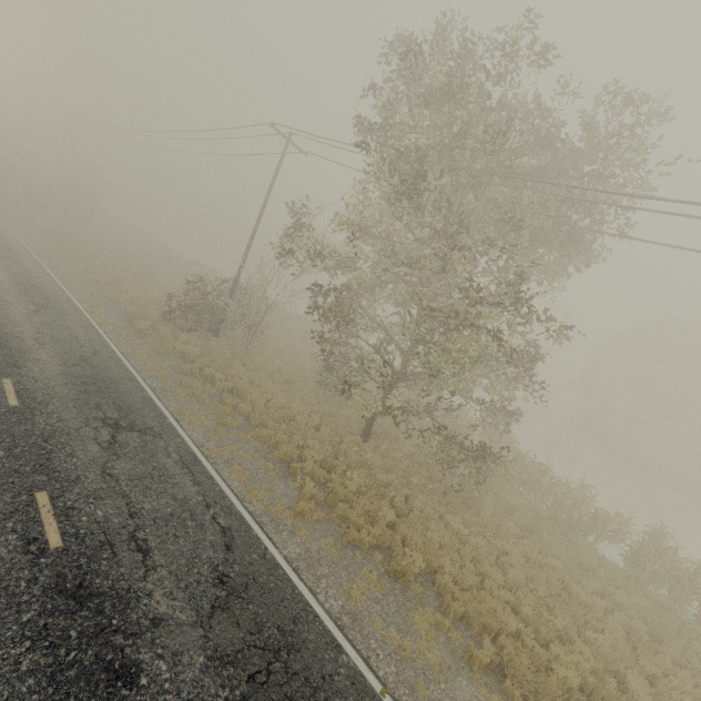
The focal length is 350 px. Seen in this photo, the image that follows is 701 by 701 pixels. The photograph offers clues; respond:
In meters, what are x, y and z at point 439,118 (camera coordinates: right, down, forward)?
(2.51, -6.54, 10.00)

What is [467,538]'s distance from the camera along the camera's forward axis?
11.4 meters

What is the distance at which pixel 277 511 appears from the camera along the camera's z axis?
9.48 metres

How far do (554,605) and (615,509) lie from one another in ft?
50.1

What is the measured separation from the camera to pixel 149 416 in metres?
11.1

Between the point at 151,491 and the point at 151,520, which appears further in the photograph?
the point at 151,491

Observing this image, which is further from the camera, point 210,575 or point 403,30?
point 403,30

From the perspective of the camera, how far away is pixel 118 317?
18.6 metres

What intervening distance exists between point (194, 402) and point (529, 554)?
1308 centimetres

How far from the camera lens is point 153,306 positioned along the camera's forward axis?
21.8m

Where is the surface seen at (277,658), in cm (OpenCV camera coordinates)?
(-122, 517, 595)

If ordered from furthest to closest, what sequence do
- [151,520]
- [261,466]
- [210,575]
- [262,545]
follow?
1. [261,466]
2. [262,545]
3. [151,520]
4. [210,575]

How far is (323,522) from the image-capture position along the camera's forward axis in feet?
32.2

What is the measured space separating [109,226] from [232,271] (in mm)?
17949

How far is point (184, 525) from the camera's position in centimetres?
774

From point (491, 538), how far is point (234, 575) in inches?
347

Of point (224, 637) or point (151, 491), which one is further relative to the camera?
point (151, 491)

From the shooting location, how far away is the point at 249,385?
52.7ft

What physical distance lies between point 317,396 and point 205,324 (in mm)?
8014

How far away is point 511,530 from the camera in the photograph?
41.7ft

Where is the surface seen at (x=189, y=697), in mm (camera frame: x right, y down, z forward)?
(-2278, 4894, 5011)

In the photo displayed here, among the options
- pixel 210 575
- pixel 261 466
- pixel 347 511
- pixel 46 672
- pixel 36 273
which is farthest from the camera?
pixel 36 273
